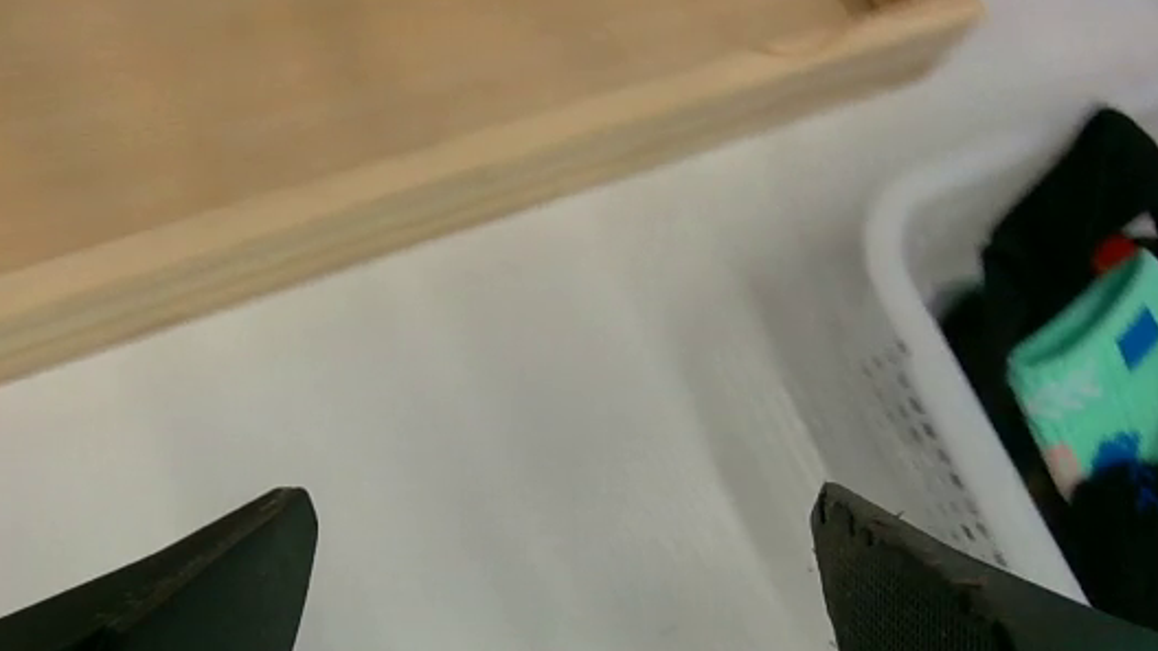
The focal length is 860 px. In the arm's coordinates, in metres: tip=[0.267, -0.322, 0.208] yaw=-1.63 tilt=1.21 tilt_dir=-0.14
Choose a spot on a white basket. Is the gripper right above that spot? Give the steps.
White basket: pixel (928, 226)
Going straight down, the gripper lands at: (457, 608)
Offset right in the picture ~ 0.160 m
Offset up in the picture ~ 0.133 m
Picture right, in the arm's axes = (cos(yaw), sin(yaw)) = (cos(-1.63), sin(-1.63)) = (-0.059, -0.998)
Picture up, in the arm's axes = (-sin(yaw), cos(yaw)) = (0.998, -0.059)
Move = offset right * picture right + offset up * picture up = 0.160 * (-0.059, -0.998) + 0.133 * (0.998, -0.059) = (0.123, -0.168) m
Target = tip + move = (0.267, -0.322) + (0.123, -0.168) = (0.390, -0.490) m
Length of the move = sqrt(0.123**2 + (-0.168)**2) = 0.208 m
Lined up (within 0.02 m)? 0.208 >= 0.02, so no
